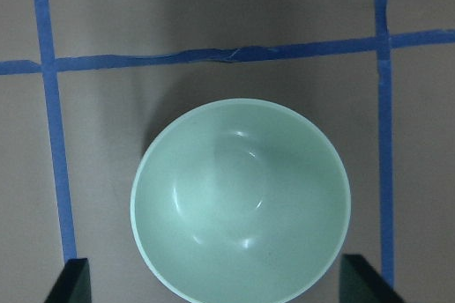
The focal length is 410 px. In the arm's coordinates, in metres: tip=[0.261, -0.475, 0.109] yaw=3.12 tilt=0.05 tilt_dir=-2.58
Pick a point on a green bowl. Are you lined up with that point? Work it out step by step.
Green bowl: pixel (242, 194)
Where the gripper would land: (190, 183)
Offset right in the picture ≈ 0.038 m
Offset up in the picture ≈ -0.010 m
Picture right, in the arm's axes = (cos(yaw), sin(yaw)) = (cos(3.12), sin(3.12)) = (-1.000, 0.022)
Picture up, in the arm's axes = (-sin(yaw), cos(yaw)) = (-0.022, -1.000)
Move = offset right × picture right + offset up × picture up = 0.038 × (-1.000, 0.022) + (-0.010) × (-0.022, -1.000) = (-0.038, 0.011) m
Goal = tip + move = (0.261, -0.475) + (-0.038, 0.011) = (0.223, -0.464) m
Length of the move = √((-0.038)² + 0.011²) = 0.040 m
Lined up (within 0.02 m)? 0.040 ≥ 0.02, so no
